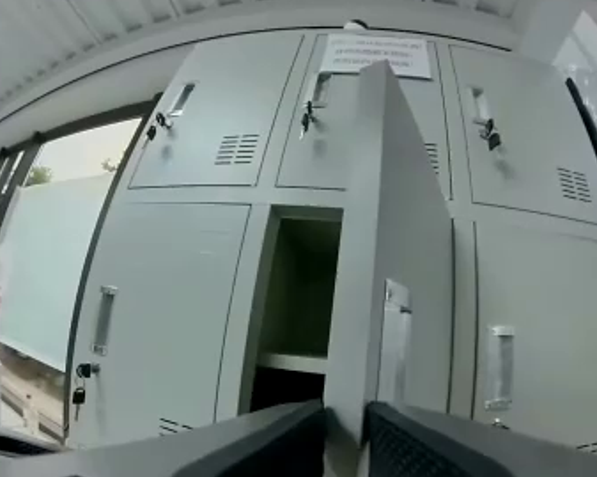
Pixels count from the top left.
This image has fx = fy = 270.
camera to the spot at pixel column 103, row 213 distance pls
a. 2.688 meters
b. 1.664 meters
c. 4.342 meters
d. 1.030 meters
b. 1.664 meters
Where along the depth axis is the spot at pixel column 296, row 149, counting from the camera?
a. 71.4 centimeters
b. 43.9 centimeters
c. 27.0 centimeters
b. 43.9 centimeters
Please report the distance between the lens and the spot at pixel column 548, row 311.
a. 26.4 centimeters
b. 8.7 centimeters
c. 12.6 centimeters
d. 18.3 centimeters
a. 26.4 centimeters
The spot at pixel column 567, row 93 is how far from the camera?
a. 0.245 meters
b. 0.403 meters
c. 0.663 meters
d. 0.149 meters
b. 0.403 meters
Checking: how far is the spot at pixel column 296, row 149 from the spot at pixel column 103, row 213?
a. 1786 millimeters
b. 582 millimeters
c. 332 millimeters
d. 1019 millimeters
a. 1786 millimeters
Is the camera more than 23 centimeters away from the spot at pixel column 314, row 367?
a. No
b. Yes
b. Yes
